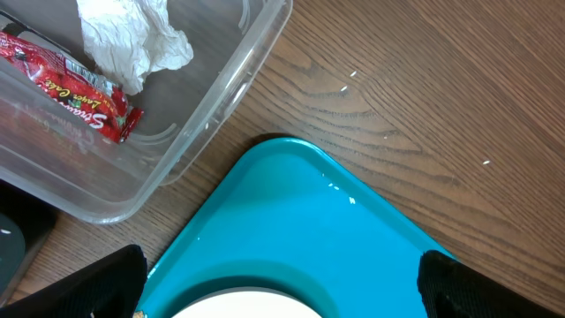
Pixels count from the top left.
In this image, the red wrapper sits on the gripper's left.
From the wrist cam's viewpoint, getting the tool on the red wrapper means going up.
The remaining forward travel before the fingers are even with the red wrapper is 121 millimeters.
